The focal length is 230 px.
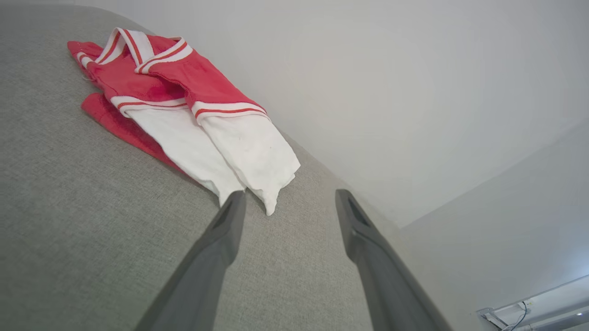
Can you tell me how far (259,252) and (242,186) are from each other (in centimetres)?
7.0

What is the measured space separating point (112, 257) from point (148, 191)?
5.7 cm

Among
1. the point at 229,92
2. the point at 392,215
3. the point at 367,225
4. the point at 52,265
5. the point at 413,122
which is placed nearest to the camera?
the point at 367,225

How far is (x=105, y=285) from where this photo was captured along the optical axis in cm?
13.9

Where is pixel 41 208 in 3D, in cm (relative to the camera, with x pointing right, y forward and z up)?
(-16.4, 14.0, -3.3)

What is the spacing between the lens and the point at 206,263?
0.07 m

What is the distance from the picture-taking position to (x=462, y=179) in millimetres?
728

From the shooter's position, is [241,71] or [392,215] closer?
[241,71]

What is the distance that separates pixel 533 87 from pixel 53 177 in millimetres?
925

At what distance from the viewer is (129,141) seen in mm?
206

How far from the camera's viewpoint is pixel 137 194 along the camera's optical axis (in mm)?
184

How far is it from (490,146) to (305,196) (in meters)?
0.67

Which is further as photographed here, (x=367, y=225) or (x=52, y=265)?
(x=52, y=265)

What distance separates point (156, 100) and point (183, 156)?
2.54 inches

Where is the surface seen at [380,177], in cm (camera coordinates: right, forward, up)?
(28.7, 73.3, -6.2)

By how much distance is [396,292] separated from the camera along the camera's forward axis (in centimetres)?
6.0

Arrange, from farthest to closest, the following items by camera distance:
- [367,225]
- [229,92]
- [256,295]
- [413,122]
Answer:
[413,122], [229,92], [256,295], [367,225]

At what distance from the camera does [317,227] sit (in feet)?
0.99

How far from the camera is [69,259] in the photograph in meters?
0.14

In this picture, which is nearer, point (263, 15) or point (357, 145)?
point (263, 15)

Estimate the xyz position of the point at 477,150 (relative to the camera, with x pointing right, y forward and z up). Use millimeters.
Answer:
(559, 667, 23)

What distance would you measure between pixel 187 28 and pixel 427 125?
26.56 inches

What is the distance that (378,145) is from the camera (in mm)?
673
